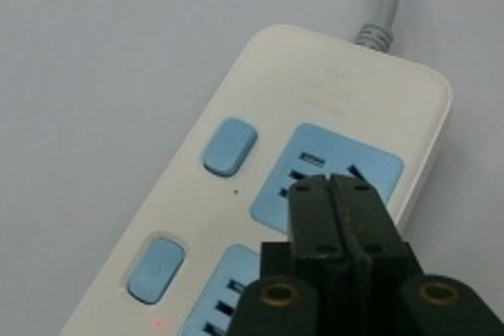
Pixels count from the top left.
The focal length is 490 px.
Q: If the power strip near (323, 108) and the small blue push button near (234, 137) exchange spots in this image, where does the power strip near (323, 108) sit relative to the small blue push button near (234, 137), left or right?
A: left
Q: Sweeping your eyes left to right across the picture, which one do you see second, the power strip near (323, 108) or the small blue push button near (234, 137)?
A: the power strip
